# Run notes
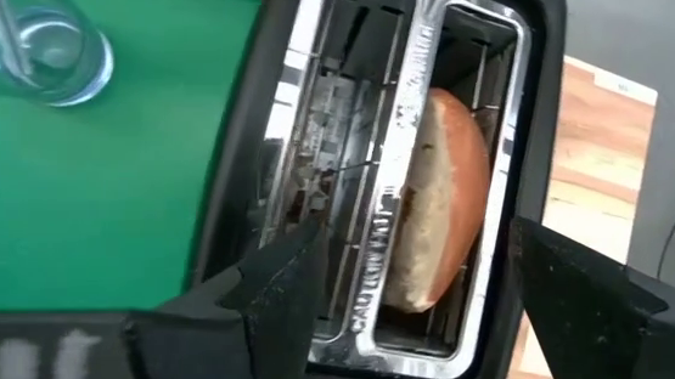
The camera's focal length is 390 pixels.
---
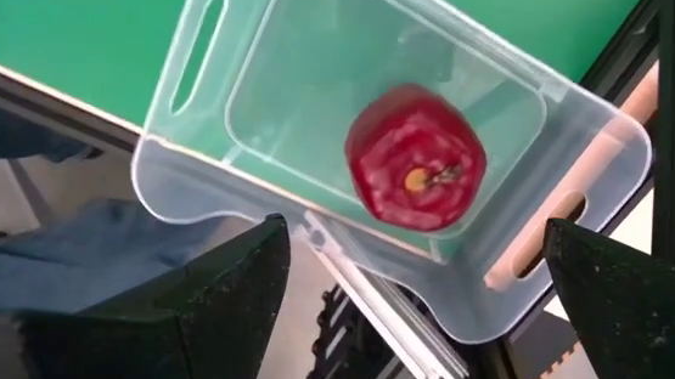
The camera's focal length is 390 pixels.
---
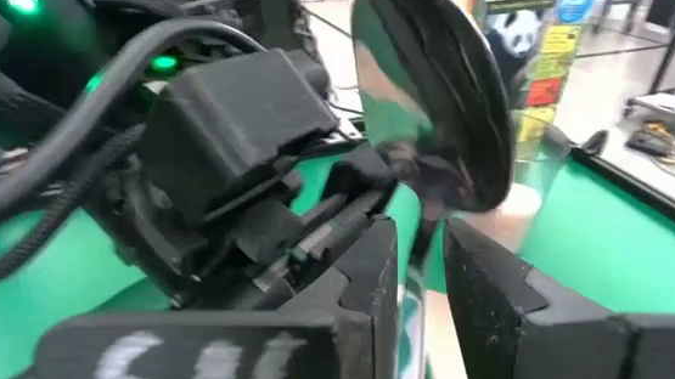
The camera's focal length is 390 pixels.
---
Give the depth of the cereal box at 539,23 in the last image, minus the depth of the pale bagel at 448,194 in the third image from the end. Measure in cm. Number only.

27.5

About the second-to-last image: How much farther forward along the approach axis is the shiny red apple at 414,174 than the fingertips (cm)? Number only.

6.7

